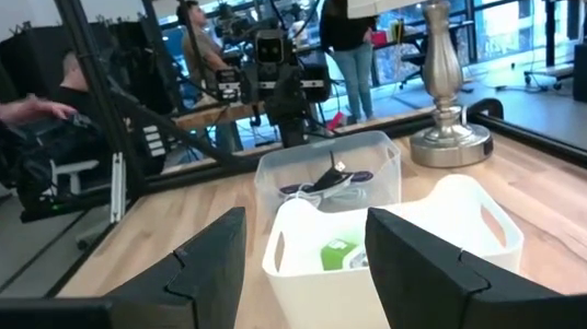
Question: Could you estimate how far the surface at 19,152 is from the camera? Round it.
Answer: Along the camera's viewing axis, the surface at 19,152 is 31 inches out.

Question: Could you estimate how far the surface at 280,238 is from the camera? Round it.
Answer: Along the camera's viewing axis, the surface at 280,238 is 14 inches out.

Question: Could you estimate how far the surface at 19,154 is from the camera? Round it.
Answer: Along the camera's viewing axis, the surface at 19,154 is 31 inches out.

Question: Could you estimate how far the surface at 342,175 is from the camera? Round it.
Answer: Along the camera's viewing axis, the surface at 342,175 is 21 inches out.

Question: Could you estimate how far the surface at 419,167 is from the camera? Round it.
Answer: Along the camera's viewing axis, the surface at 419,167 is 24 inches out.

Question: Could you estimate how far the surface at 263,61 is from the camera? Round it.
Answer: Along the camera's viewing axis, the surface at 263,61 is 23 inches out.

